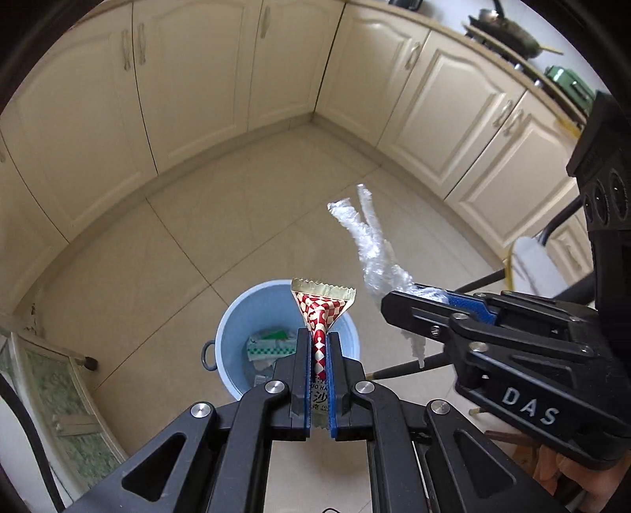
Question: By how much does the camera's distance to pixel [254, 126] exceed its distance to pixel [269, 267]? [millimeters]
Answer: 182mm.

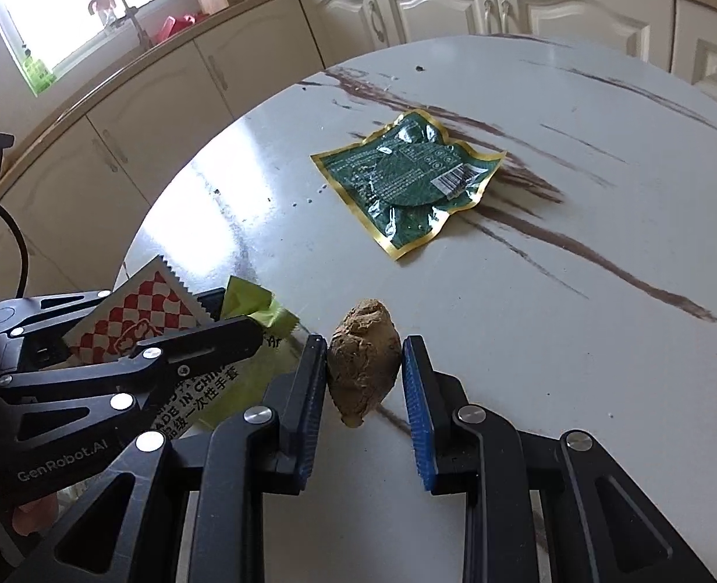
Question: By how much does the camera's distance to pixel [207, 71] exceed its distance to pixel [560, 70]? [millimeters]
Answer: 732mm.

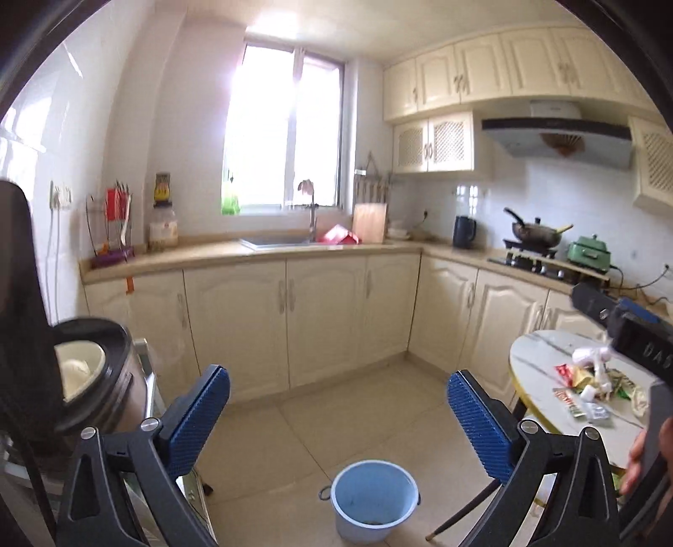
Question: By how much does the camera's distance to pixel [335, 101] exceed its distance to pixel [294, 385]? [millimeters]
Answer: 407mm.

